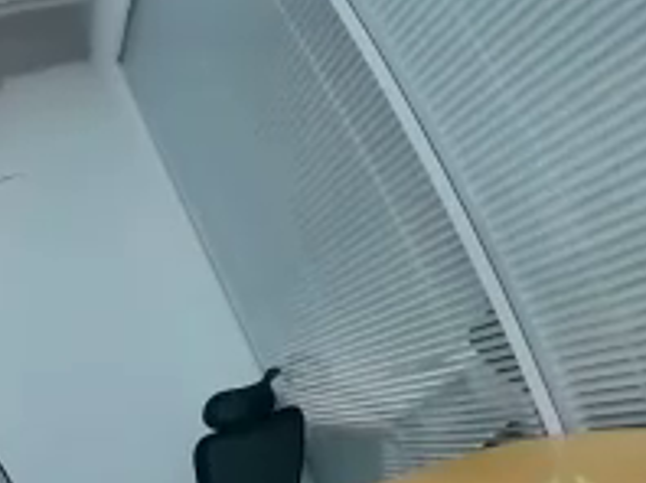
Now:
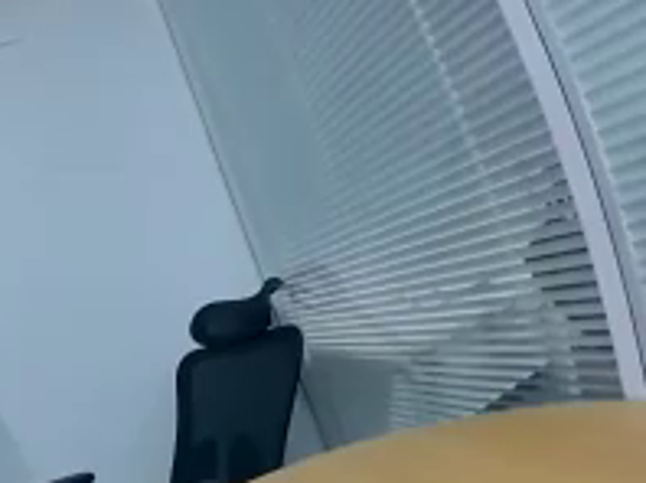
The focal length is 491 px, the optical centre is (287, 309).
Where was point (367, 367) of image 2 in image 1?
[358, 435]
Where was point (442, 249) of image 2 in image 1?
[406, 337]
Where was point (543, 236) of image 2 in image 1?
[478, 312]
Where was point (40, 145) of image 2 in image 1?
[57, 264]
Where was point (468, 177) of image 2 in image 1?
[418, 284]
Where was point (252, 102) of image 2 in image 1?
[242, 224]
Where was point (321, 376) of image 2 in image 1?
[320, 448]
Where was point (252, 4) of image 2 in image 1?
[237, 147]
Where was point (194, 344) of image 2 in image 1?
[207, 429]
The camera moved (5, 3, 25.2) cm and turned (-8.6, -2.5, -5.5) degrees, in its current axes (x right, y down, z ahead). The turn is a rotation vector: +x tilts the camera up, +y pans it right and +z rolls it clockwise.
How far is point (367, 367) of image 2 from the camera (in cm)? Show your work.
In image 1: (358, 435)
Lens distortion: small
Corrected for the turn = (358, 435) rotated by (8.6, 2.5, 5.5) degrees = (369, 367)
Parallax in x = 369 - 367 = 2 px, too small to triangulate
Depth by eye ≈ 115.7 cm
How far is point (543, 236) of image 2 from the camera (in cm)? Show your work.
In image 1: (478, 312)
Lens distortion: too large to triangulate
Depth by eye ≈ 61.6 cm
